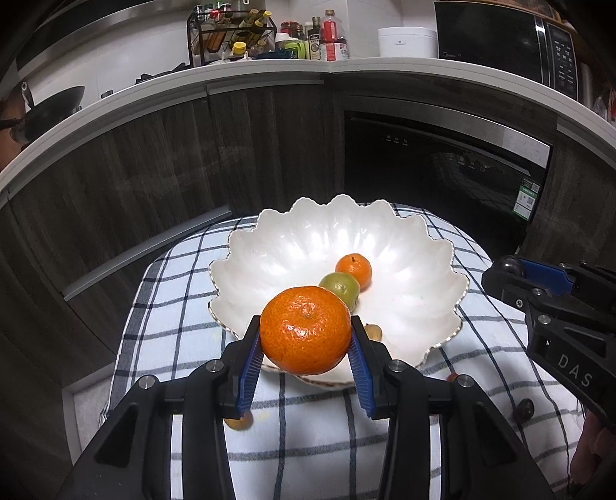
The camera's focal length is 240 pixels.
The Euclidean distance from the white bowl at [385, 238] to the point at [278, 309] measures 26.8 cm.
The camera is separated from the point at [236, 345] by 9.0 cm.
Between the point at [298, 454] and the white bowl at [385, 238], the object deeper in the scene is the white bowl at [385, 238].
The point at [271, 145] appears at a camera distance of 60.4 cm.
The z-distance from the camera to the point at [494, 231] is 41.7 cm.
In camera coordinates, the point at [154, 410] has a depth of 5.0 cm.
